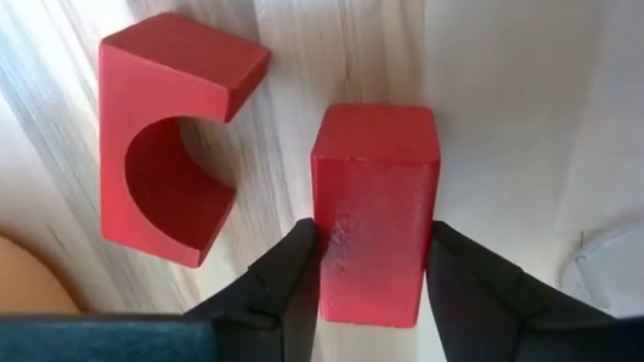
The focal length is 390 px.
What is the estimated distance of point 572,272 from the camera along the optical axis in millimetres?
142

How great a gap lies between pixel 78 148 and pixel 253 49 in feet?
0.25

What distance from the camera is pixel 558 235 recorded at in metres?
0.13

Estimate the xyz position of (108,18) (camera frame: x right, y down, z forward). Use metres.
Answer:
(-0.058, -0.044, 0.107)

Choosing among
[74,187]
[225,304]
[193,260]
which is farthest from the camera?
[74,187]

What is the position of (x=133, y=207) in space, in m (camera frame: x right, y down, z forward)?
(-0.051, 0.007, 0.109)

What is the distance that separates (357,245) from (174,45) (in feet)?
0.21

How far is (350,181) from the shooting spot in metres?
0.09

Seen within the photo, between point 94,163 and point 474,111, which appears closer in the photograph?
point 474,111

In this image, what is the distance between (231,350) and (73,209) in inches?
5.55

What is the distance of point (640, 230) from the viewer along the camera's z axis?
0.13 meters

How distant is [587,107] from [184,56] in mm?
106

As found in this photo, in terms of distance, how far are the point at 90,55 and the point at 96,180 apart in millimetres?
48

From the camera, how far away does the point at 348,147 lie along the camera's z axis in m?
0.09

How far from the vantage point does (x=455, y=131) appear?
0.11 meters

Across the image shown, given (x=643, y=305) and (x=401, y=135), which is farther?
(x=643, y=305)

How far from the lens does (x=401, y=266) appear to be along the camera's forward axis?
10.1cm

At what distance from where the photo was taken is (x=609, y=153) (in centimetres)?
11.3

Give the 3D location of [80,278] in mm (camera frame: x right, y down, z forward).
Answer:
(-106, 43, 178)

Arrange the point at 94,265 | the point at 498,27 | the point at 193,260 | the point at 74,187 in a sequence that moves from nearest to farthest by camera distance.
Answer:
the point at 498,27 → the point at 193,260 → the point at 74,187 → the point at 94,265

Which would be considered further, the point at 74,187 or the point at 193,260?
the point at 74,187

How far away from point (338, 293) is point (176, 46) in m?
0.07

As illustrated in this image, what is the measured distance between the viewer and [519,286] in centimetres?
6.8
